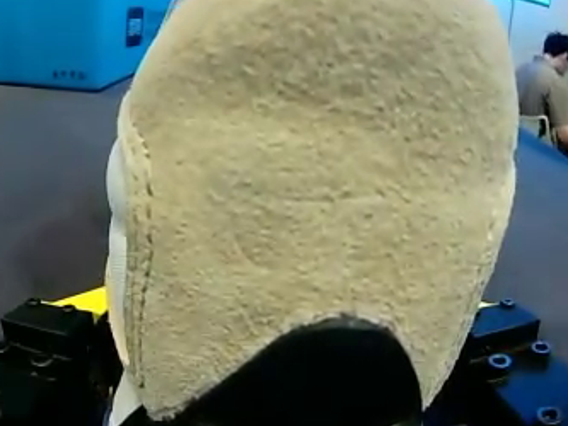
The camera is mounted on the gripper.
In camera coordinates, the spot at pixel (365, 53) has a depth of 45 mm.
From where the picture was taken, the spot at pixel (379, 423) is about 50 mm away.
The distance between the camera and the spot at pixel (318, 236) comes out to 51 mm.
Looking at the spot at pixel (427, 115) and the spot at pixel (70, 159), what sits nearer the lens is the spot at pixel (427, 115).
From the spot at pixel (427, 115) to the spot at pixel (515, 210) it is 256 mm.
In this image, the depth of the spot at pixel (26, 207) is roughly 166 mm.
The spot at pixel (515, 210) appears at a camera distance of 245 mm.
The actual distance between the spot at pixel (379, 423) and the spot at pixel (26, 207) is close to 200 mm.
